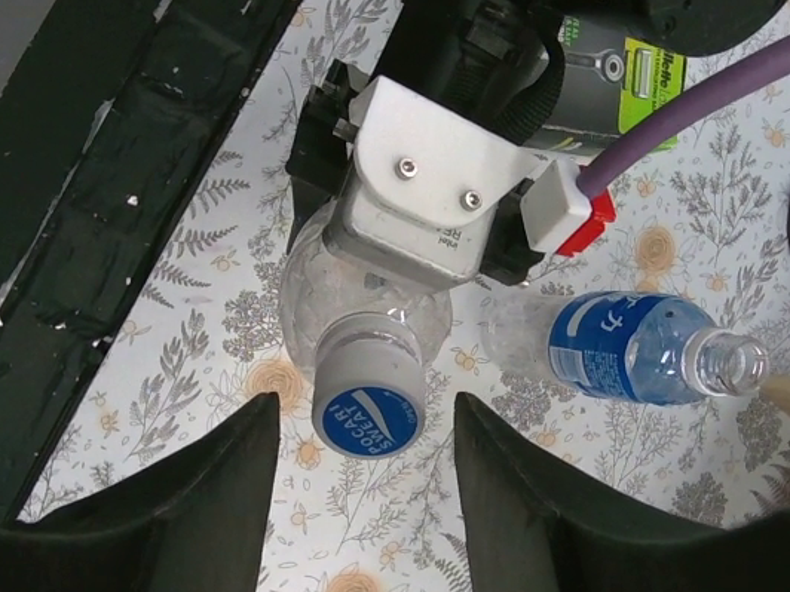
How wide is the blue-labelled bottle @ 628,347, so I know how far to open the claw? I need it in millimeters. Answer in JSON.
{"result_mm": 57}

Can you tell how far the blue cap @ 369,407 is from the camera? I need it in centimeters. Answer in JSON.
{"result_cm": 15}

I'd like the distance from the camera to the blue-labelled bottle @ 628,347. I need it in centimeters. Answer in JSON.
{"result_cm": 29}

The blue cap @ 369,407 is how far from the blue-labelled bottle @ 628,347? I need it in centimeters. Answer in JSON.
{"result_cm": 19}

